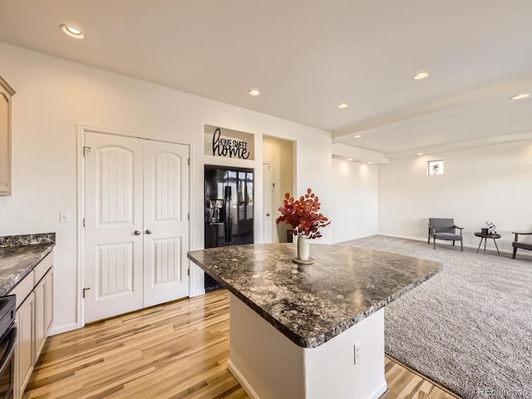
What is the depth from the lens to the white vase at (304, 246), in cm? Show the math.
Edges: (303, 234), (303, 260)
Physical size across the view ≈ 18.9 cm
Size in the image = 260 - 234 = 26 px
Focal length ≈ 220 px
Depth = focal length * physical size / size in the image = 220 * 18.9 / 26 = 159.9 cm
